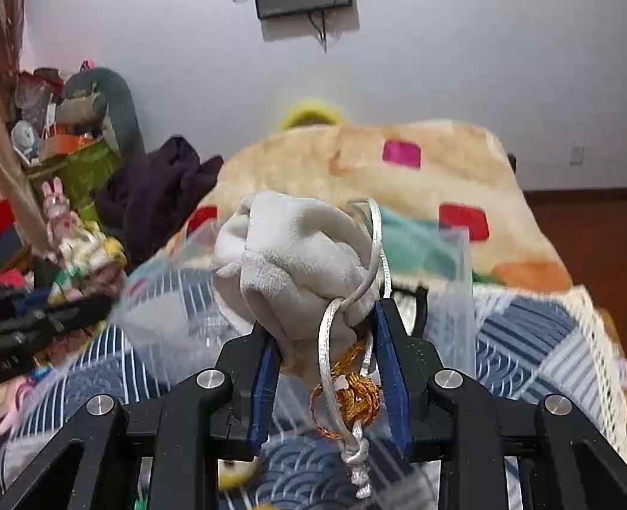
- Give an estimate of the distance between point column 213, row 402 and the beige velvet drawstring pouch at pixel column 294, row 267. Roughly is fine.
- 4 cm.
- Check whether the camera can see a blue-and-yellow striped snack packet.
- No.
